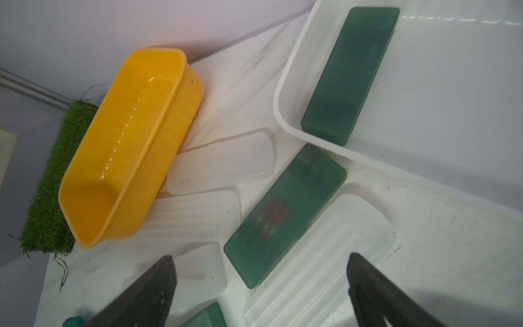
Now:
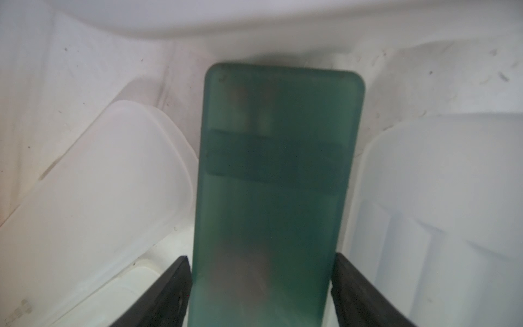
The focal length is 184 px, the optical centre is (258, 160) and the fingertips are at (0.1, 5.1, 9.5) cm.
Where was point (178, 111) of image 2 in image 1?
[276, 144]
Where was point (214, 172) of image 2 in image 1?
[290, 170]
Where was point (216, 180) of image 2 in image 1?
[289, 173]
